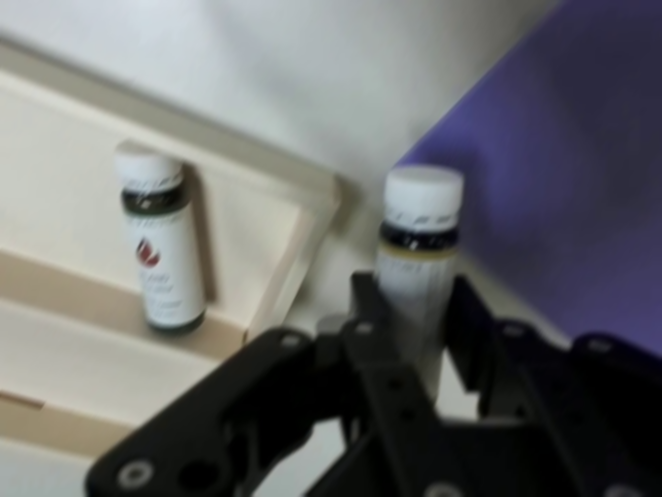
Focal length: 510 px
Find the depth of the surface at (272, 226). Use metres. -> 0.207 m
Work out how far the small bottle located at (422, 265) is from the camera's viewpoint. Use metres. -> 0.151 m
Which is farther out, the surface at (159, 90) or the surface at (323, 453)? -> The surface at (323, 453)
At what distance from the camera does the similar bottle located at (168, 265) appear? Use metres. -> 0.189 m
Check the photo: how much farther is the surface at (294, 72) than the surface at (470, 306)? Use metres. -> 0.035 m
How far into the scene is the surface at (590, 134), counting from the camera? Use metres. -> 0.195 m
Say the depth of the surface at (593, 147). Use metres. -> 0.198 m
